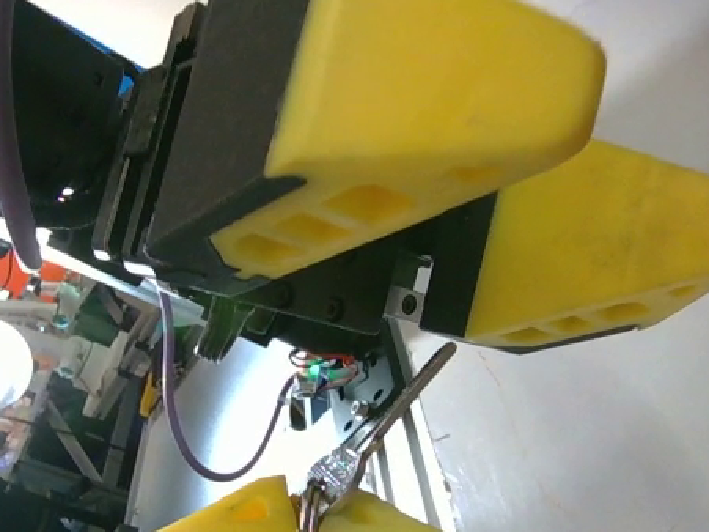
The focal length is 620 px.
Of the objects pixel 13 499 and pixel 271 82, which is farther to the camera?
pixel 13 499

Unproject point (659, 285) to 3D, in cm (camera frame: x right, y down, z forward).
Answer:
(5.7, 0.4, 12.1)

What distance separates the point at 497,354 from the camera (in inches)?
14.00

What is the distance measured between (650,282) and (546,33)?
0.213 ft

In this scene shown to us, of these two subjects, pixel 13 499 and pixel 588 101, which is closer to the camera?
pixel 588 101

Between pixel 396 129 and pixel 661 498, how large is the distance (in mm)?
227

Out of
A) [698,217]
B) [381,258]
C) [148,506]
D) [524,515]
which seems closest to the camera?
[698,217]

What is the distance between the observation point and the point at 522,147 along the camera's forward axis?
7.3 centimetres

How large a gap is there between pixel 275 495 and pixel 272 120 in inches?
1.96

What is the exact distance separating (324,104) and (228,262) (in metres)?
0.040

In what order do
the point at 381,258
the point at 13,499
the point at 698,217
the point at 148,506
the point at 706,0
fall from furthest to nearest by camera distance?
the point at 13,499, the point at 148,506, the point at 706,0, the point at 381,258, the point at 698,217

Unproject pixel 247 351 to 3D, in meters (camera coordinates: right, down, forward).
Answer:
(-0.129, 0.104, 0.735)

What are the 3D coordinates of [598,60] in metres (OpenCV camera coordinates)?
(0.028, -0.024, 0.075)

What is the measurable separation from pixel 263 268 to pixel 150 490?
2.832ft

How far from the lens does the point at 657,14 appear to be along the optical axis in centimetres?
37.6

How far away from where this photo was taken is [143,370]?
1.316m

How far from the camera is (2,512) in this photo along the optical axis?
2.291m

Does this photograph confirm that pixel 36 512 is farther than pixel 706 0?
Yes

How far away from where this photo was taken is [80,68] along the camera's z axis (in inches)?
6.90

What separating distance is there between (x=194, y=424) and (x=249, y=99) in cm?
77.9

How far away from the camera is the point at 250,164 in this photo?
0.077 m

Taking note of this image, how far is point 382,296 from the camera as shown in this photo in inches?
6.24

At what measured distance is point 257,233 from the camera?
0.089 meters
